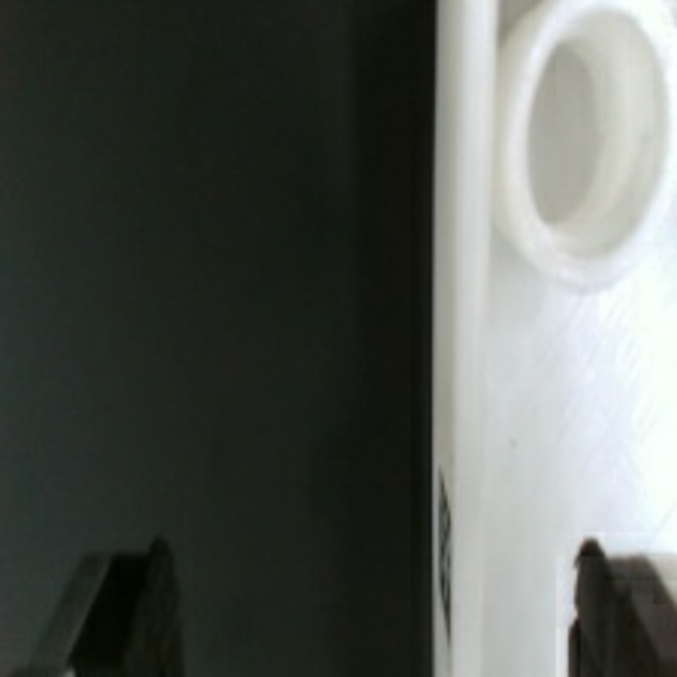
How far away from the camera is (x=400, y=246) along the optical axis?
4.81 inches

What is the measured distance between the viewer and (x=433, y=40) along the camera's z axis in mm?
114

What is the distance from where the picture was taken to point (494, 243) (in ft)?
0.39

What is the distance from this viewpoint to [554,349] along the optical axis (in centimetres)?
12.3

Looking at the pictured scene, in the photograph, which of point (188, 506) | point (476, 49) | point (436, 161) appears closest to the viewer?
point (476, 49)

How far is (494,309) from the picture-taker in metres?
0.12

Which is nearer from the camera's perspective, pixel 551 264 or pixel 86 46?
pixel 551 264

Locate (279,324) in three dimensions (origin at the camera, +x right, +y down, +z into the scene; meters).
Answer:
(-0.017, -0.001, 0.127)

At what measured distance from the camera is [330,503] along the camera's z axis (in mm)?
134

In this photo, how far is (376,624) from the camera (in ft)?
0.45

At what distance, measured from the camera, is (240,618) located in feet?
0.46

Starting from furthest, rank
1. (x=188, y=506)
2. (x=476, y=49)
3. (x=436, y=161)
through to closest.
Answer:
(x=188, y=506)
(x=436, y=161)
(x=476, y=49)

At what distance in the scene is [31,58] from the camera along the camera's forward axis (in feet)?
0.39

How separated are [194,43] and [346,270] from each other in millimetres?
48

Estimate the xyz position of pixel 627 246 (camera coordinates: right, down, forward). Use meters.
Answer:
(0.056, -0.010, 0.095)

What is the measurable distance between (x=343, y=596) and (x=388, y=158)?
0.07 m

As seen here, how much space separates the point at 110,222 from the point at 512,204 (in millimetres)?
99

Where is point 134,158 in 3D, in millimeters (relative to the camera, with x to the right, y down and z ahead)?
(-53, -25, 122)

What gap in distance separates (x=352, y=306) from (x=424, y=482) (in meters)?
0.03

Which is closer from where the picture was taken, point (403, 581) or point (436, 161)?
point (436, 161)

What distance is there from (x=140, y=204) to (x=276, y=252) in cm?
3.6

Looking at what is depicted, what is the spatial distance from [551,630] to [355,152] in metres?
0.09

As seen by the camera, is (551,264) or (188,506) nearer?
(551,264)
